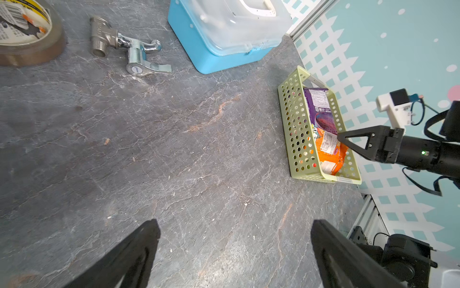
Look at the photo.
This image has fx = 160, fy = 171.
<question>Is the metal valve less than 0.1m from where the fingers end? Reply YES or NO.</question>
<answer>NO</answer>
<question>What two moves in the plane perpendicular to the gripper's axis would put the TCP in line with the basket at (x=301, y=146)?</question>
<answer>Right 0.167m, then down 0.102m</answer>
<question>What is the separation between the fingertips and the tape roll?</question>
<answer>~0.292m</answer>
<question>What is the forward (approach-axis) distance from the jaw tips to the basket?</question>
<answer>~0.278m</answer>
